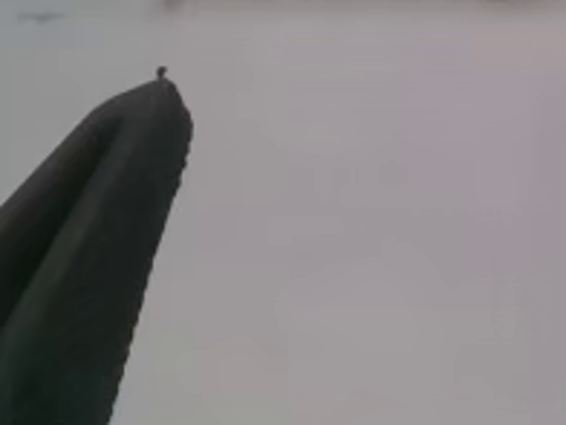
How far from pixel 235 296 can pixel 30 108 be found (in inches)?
6.35

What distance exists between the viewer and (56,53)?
48.3cm

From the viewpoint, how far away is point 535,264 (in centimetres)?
33.6

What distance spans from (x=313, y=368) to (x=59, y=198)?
8.90 inches

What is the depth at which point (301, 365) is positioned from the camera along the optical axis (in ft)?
1.045

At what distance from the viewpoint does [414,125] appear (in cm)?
40.5

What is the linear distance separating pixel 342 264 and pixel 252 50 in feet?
0.508

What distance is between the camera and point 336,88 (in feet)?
1.421

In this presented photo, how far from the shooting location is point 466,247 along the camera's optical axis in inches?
13.67

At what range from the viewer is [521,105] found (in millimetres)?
406

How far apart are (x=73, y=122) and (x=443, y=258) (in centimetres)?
18.3

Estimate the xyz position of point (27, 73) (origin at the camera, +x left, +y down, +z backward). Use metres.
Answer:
(0.118, -0.067, -0.472)

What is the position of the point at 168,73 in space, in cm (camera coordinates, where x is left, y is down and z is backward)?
(5.1, -6.6, -45.8)

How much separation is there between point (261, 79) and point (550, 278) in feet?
0.590

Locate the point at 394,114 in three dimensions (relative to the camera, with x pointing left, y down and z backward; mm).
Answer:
(-50, -43, -412)

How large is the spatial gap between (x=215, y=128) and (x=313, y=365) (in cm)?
14.1

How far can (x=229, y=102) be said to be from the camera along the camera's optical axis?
0.436 m

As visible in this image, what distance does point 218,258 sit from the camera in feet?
1.186
